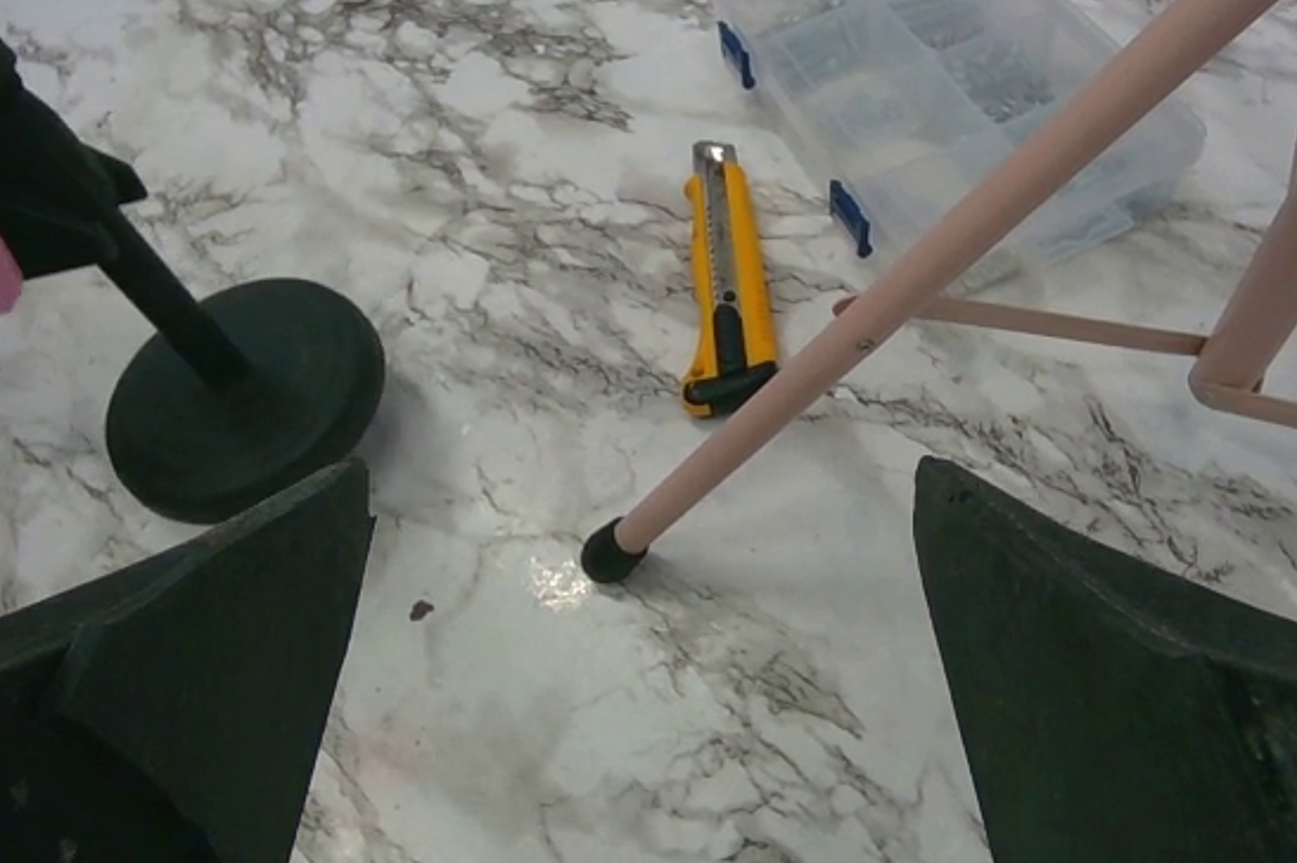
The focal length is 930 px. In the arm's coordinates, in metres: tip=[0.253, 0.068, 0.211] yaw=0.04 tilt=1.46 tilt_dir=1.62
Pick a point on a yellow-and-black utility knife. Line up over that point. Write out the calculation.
Yellow-and-black utility knife: pixel (738, 342)
Where the gripper would land: (754, 743)
Offset right in the picture ~ 0.004 m
Offset up in the picture ~ 0.150 m
Picture right, in the arm's axes = (cos(yaw), sin(yaw)) = (cos(0.04), sin(0.04)) = (0.999, 0.040)
Picture up, in the arm's axes = (-sin(yaw), cos(yaw)) = (-0.040, 0.999)
Move = offset right * picture right + offset up * picture up = 0.004 * (0.999, 0.040) + 0.150 * (-0.040, 0.999) = (-0.002, 0.150) m
New position = tip + move = (0.253, 0.068) + (-0.002, 0.150) = (0.251, 0.218) m
Length of the move = sqrt((-0.002)**2 + 0.150**2) = 0.150 m
Lined up already (within 0.02 m)? 0.150 >= 0.02, so no
